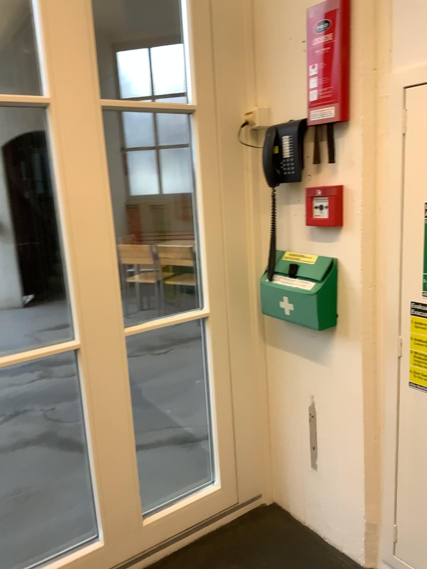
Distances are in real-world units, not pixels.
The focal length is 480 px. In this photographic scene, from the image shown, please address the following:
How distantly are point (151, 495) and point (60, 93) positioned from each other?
5.80ft

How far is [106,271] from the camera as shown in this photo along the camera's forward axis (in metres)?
1.64

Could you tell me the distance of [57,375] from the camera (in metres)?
3.80

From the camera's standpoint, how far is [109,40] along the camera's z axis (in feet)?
9.78

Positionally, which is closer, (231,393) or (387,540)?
(387,540)

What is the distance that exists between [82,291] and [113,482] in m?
0.73

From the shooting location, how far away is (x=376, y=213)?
1492 mm

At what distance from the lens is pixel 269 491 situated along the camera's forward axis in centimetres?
213

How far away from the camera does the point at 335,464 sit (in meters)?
1.80

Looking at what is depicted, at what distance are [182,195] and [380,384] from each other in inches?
49.5

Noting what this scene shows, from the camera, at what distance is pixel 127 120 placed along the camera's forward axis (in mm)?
2879

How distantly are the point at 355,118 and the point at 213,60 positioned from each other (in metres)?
0.60

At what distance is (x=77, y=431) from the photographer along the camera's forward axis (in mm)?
2885

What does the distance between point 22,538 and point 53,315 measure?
7.84ft

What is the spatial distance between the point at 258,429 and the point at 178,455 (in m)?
0.71

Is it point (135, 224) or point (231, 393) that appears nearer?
point (231, 393)

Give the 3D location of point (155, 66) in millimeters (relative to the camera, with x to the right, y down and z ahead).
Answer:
(-289, -1076, 2416)

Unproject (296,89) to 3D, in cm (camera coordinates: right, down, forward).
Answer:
(29, -67, 168)

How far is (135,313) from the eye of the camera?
9.83 ft

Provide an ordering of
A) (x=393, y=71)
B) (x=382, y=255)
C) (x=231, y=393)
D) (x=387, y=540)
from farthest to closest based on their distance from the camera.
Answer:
(x=231, y=393) → (x=387, y=540) → (x=382, y=255) → (x=393, y=71)

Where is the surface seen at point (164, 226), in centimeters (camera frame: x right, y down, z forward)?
(-28, -30, 278)

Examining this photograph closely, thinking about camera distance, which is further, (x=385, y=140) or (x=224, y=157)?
(x=224, y=157)

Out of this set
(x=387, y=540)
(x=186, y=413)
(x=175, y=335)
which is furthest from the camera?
(x=186, y=413)
